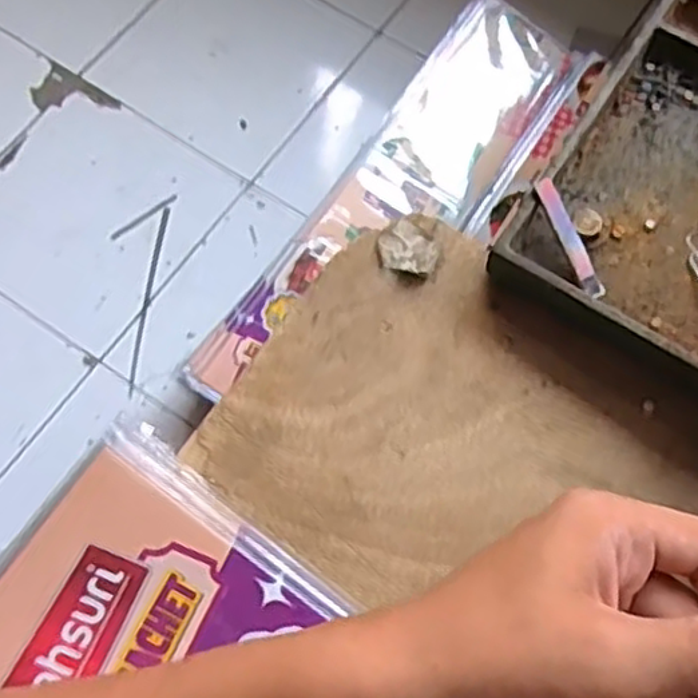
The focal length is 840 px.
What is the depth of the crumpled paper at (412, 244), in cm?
37.3
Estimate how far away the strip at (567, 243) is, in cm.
35.9
